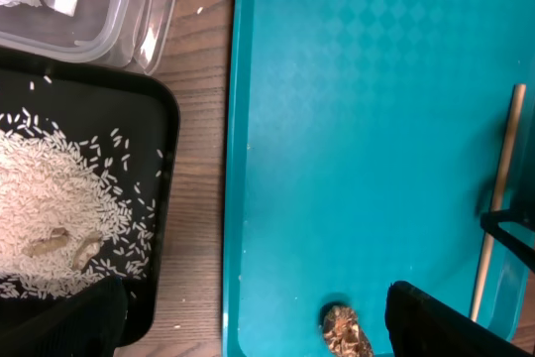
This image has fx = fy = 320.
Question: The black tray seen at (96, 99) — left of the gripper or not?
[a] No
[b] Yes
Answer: [b]

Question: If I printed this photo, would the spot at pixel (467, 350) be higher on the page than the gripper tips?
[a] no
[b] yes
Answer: [a]

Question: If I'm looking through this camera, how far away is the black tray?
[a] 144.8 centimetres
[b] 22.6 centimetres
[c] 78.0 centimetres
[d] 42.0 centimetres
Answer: [b]

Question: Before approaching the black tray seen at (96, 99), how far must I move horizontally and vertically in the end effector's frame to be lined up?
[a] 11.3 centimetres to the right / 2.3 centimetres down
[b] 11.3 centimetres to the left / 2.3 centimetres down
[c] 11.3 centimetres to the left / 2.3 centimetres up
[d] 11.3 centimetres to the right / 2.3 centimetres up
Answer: [c]

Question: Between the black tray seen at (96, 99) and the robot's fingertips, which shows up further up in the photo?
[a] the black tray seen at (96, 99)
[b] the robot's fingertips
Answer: [a]

